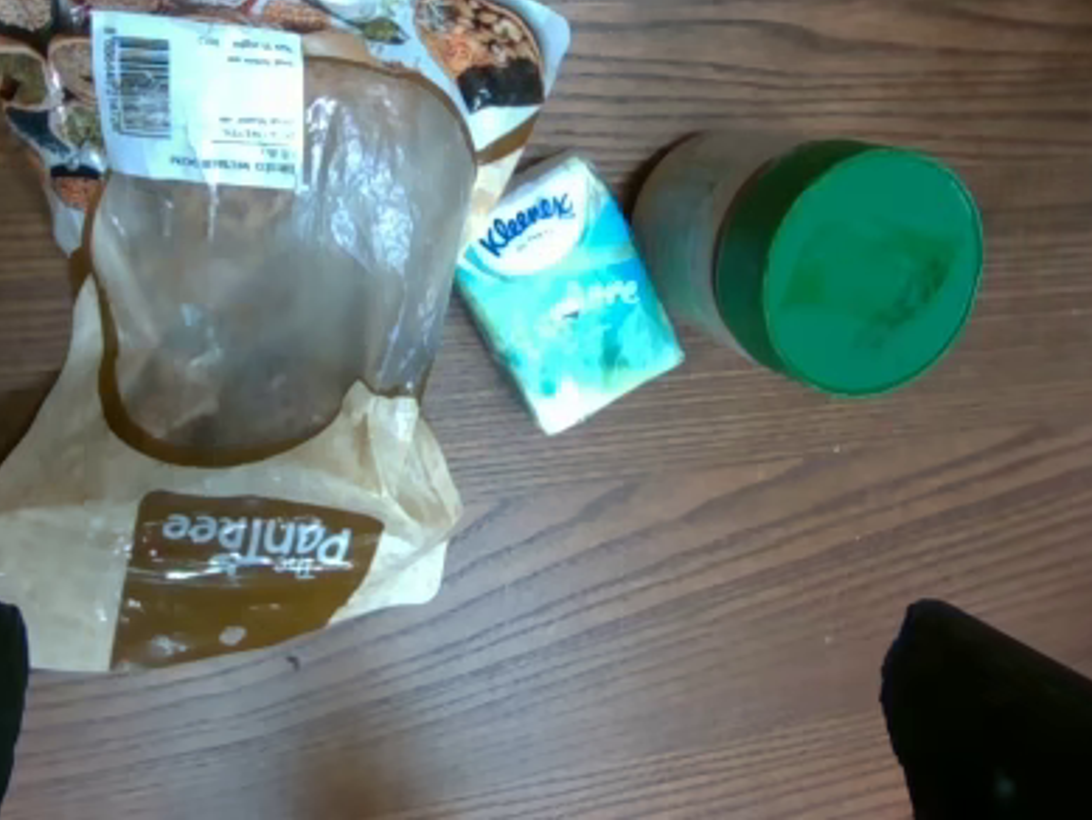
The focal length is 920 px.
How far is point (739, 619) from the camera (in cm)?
35.7
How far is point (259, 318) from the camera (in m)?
0.255
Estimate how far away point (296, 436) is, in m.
0.251
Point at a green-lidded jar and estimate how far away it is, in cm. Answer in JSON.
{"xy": [815, 245], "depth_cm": 23.0}
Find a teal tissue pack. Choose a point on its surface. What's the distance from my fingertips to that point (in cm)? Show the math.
Where the fingertips would meet: at (439, 640), depth ≈ 9.5 cm
Teal tissue pack: at (551, 282), depth ≈ 27.5 cm
Ahead = object depth - fingertip depth = 27.5 - 9.5 = 18.0 cm
Right of the fingertips ≈ 3.2 cm
Down from the fingertips ≈ -4.4 cm
Total distance = √(ahead² + right² + down²) = √(18.0² + 3.2² + (-4.4)²) = 18.8 cm
